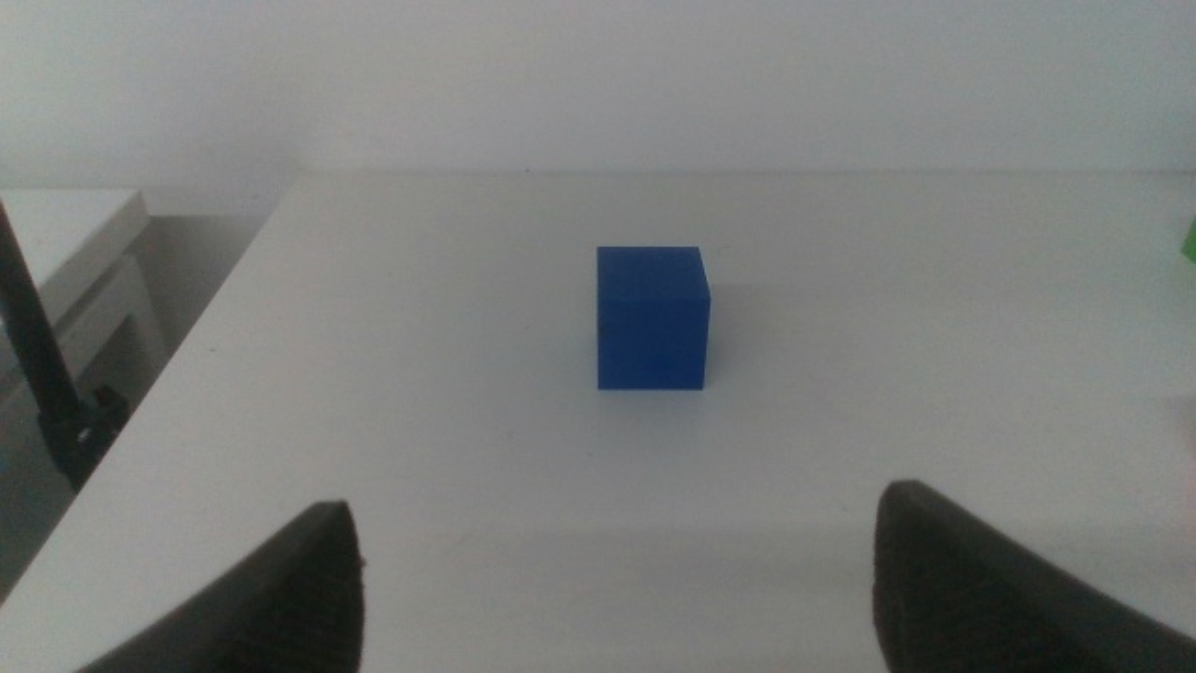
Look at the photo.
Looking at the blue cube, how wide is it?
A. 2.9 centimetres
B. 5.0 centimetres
B. 5.0 centimetres
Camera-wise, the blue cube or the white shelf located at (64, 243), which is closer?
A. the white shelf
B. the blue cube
B. the blue cube
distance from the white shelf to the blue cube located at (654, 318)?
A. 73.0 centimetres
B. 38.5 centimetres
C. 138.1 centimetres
B. 38.5 centimetres
